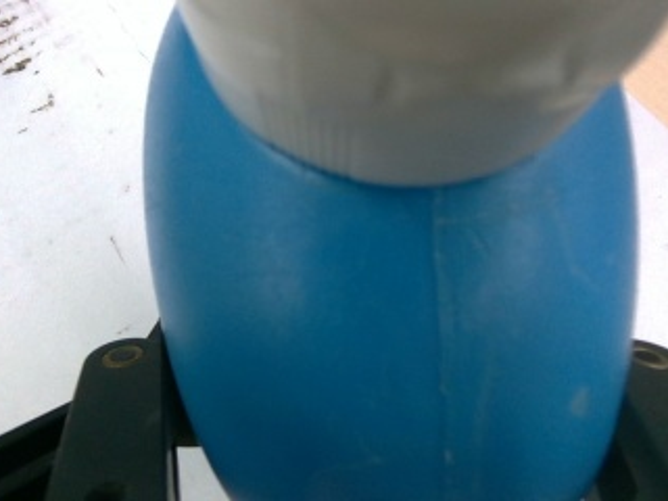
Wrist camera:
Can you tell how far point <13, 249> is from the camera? ~8.3 inches
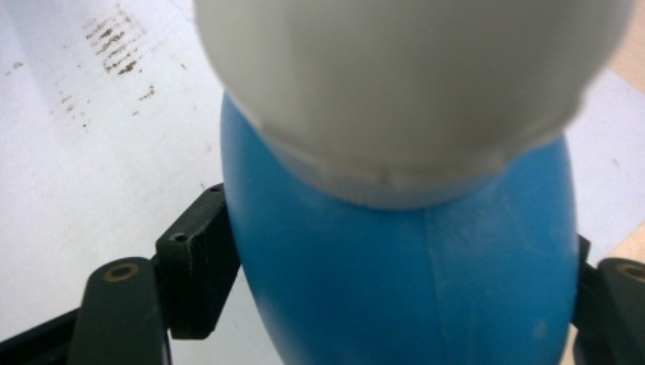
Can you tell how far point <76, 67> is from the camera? ~10.7 inches
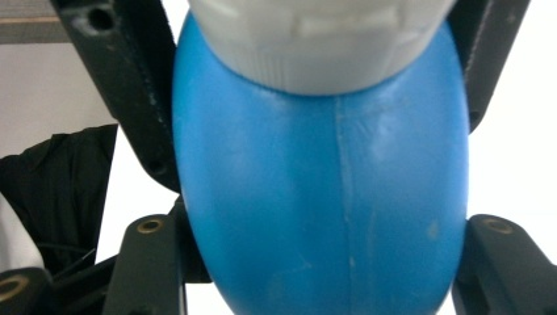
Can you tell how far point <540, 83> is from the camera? ~10.2 inches
